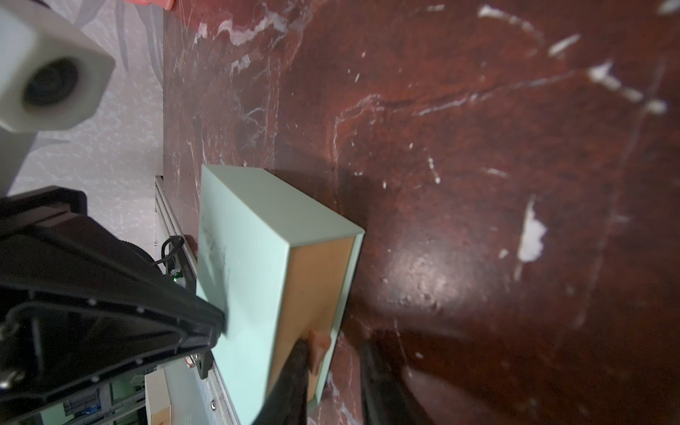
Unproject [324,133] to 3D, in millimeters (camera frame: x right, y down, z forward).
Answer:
(-3, -34, 109)

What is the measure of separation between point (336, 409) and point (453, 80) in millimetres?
133

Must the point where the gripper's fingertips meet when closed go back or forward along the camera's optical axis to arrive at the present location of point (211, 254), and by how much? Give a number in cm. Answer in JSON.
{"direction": "forward", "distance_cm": 3.0}

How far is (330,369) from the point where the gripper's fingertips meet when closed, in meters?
0.027

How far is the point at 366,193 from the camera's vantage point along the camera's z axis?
0.307 ft

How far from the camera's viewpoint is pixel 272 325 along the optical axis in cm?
8.0

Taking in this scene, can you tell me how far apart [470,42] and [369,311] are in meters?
0.088

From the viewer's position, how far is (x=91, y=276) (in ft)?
0.297

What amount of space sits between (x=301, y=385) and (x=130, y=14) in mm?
590

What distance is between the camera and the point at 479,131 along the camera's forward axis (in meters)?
0.064

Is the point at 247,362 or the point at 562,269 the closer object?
the point at 562,269

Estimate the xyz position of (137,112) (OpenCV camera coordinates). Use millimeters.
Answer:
(-372, -181, 457)

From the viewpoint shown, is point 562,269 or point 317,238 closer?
point 562,269

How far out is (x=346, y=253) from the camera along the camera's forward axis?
0.301 ft

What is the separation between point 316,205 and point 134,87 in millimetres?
532

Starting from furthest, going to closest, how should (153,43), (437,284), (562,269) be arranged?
(153,43), (437,284), (562,269)

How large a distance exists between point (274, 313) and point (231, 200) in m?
0.048

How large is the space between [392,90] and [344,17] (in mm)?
41

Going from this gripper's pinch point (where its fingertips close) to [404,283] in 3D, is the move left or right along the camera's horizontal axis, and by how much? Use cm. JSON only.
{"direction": "right", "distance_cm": 2.5}

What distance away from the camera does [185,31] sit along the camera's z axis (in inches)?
10.96

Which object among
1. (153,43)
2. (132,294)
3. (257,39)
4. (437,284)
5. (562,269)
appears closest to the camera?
(562,269)

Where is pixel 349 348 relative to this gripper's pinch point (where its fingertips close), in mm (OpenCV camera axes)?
(7, 4, 9)

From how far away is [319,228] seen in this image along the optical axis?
0.086 meters

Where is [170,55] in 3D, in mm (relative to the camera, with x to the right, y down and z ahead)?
(-230, -211, 341)

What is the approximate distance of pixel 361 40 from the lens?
3.59 inches

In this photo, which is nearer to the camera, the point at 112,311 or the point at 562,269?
the point at 562,269

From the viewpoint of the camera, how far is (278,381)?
0.236ft
